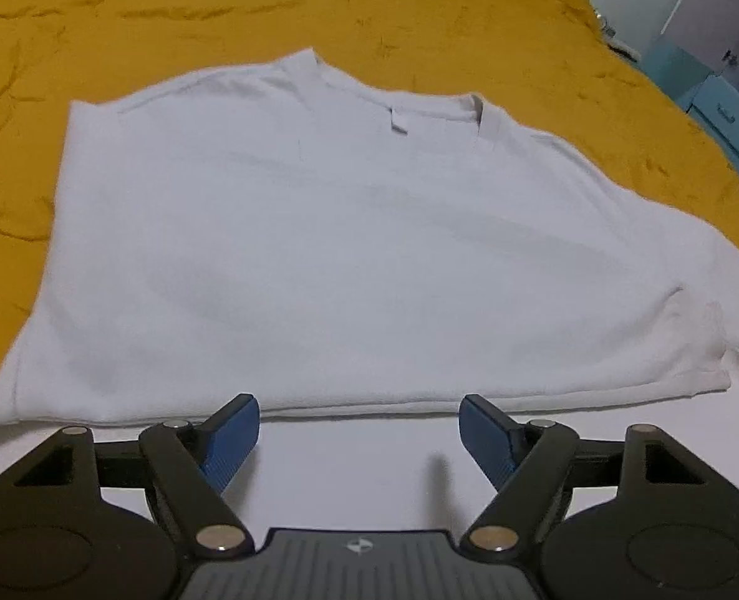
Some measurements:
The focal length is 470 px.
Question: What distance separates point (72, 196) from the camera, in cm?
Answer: Around 22.3 centimetres

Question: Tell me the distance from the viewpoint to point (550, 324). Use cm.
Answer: Around 27.4 centimetres

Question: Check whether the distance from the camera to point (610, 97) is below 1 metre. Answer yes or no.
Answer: Yes

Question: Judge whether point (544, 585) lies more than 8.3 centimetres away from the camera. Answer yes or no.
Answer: No

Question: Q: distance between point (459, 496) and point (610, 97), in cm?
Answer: Around 75.4 centimetres

